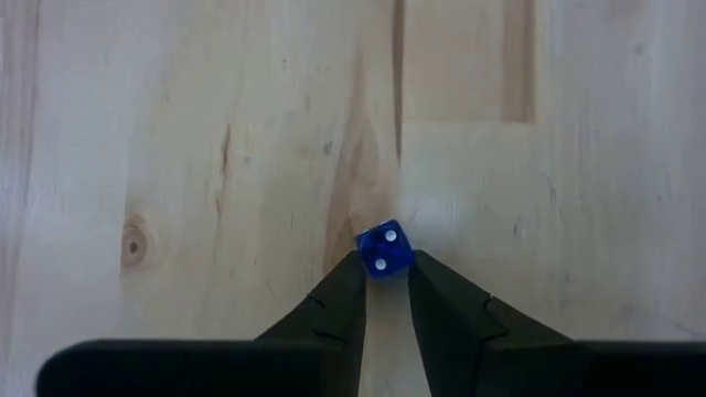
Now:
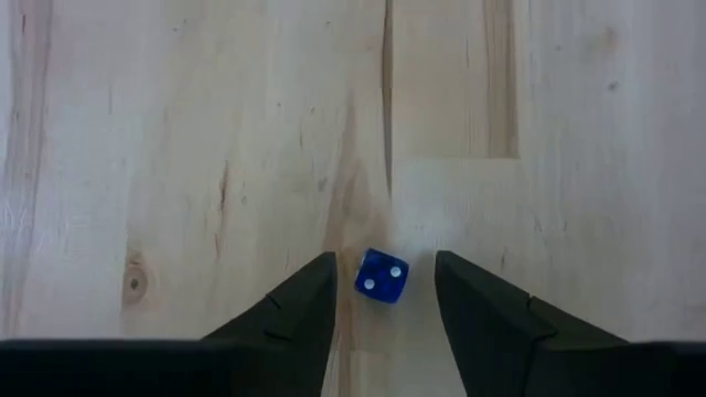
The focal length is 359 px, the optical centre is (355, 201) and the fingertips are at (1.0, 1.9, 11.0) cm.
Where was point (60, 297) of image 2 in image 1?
[57, 260]
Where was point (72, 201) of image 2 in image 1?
[68, 161]
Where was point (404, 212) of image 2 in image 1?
[413, 176]
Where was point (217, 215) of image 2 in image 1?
[219, 177]
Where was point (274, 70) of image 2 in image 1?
[279, 24]
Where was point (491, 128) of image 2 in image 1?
[506, 90]
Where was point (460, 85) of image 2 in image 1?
[475, 44]
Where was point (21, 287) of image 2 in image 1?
[17, 249]
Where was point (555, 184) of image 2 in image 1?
[572, 151]
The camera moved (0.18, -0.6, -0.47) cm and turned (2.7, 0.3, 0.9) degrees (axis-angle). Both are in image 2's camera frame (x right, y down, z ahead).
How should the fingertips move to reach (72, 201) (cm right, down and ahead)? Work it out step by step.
Same point in image 1: (68, 161)
Lens distortion: small
With the camera's turn undone = (68, 161) rotated by (-2.7, -0.3, -0.9) degrees = (66, 182)
Parallax in y = 182 - 201 = -19 px
Pixels from centre = 182 - 201 = -19 px
Depth = (focal length × move down - pixels from centre × move ahead) / parallax = (359 × (-0.6) - (-19) × (-0.47)) / (-19) = (-215.4 - 8.93) / (-19) = -224.33 / (-19) = 11.8 cm
Right of the camera ≈ -9.5 cm
Down from the camera ≈ 0.0 cm
Offset = (right, down, depth) - fingertips = (-9.5, 0.0, 11.8) - (1.0, 1.9, 11.0) = (-10.5, -1.9, 0.8) cm
Is that point where the fingertips would close? no
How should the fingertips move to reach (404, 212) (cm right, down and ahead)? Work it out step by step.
Same point in image 1: (413, 176)
Lens distortion: small
With the camera's turn undone = (413, 176) rotated by (-2.7, -0.3, -0.9) degrees = (411, 192)
Parallax in y = 192 - 212 = -20 px
Pixels from centre = 192 - 201 = -9 px
Depth = (focal length × move down - pixels from centre × move ahead) / parallax = (359 × (-0.6) - (-9) × (-0.47)) / (-20) = (-215.4 - 4.23) / (-20) = -219.63 / (-20) = 11.0 cm
Right of the camera = (x - centre x) × depth / focal length = (404 - 355) × 11.0 / 359 = 1.5 cm
Down from the camera = (y - centre y) × depth / focal length = (212 - 201) × 11.0 / 359 = 0.3 cm
Offset = (right, down, depth) - fingertips = (1.5, 0.3, 11.0) - (1.0, 1.9, 11.0) = (0.5, -1.6, 0.0) cm
Is that point where the fingertips would close? maybe
